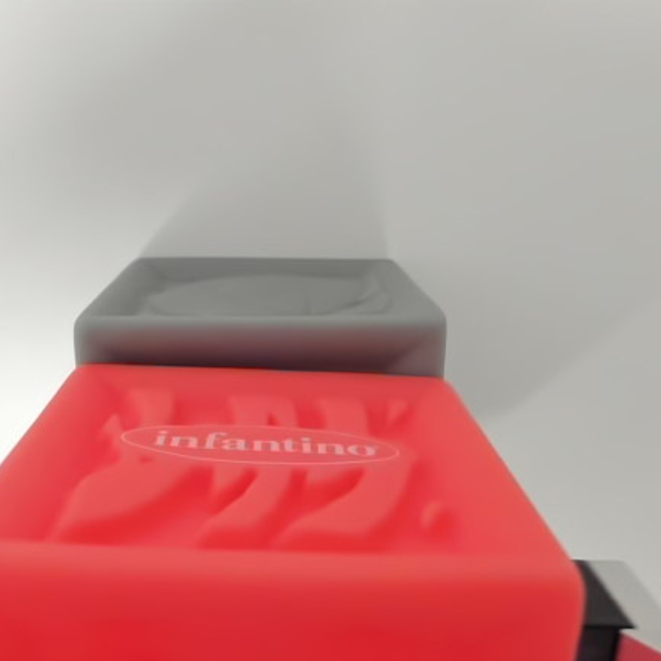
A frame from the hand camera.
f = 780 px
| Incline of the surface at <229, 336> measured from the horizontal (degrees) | 3° |
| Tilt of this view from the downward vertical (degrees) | 15° |
